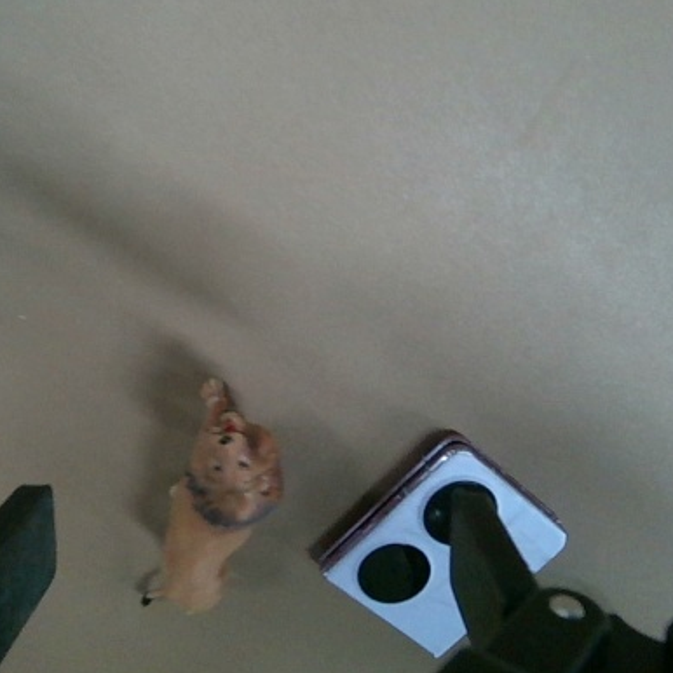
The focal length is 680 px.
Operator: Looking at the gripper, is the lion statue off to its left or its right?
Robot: left
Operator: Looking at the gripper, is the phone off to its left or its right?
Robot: right
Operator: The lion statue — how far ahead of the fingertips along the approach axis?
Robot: 0.050 m
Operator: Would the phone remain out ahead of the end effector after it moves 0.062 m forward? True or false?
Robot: true
